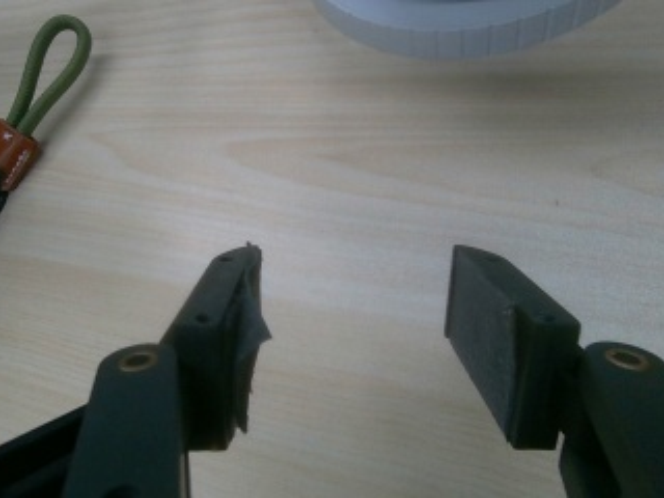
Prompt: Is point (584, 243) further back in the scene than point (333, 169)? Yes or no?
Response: no

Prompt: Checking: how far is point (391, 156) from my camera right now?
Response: 180 mm

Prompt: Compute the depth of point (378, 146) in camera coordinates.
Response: 183 mm

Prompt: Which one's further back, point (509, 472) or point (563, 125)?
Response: point (563, 125)

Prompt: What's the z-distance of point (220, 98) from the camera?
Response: 215 mm

